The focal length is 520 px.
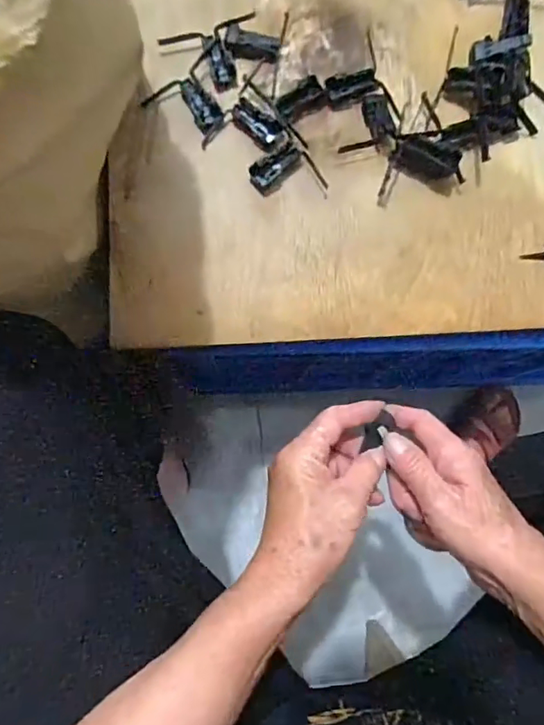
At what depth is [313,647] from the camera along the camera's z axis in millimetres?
653

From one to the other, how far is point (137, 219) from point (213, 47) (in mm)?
160

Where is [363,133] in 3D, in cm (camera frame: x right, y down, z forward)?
(7.7, -19.4, 43.7)

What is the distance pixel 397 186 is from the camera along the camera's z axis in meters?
0.435

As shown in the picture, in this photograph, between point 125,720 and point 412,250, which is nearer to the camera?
point 125,720

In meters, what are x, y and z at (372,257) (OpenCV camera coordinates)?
(0.084, -0.087, 0.428)

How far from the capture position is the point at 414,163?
17.12 inches

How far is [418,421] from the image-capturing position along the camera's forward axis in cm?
36.0

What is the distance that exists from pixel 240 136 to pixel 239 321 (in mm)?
157

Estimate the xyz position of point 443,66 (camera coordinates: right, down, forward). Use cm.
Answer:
(15.0, -25.9, 45.1)

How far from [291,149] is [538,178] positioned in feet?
0.703

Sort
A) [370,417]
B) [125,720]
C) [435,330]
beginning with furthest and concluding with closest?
[435,330] → [370,417] → [125,720]

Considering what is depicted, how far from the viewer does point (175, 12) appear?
0.449m

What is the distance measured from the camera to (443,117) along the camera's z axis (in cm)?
43.9

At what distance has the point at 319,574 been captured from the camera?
11.67 inches

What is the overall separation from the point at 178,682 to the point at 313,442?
0.152m

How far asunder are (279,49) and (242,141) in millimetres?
91

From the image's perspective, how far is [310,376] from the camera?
444 millimetres

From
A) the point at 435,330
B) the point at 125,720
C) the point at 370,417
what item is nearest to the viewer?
the point at 125,720

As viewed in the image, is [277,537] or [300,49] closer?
[277,537]

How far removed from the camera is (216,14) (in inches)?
17.76

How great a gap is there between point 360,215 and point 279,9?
19.6 centimetres

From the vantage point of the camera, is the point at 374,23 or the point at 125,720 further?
the point at 374,23
